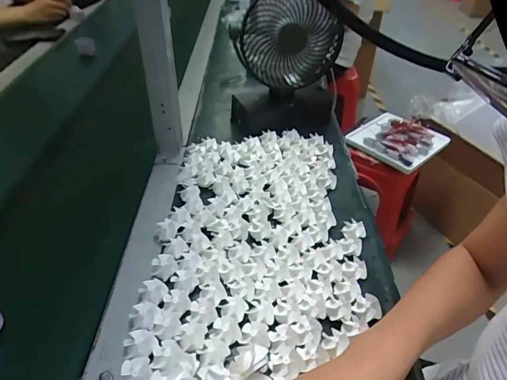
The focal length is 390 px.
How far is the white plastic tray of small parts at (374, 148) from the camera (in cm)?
132.6
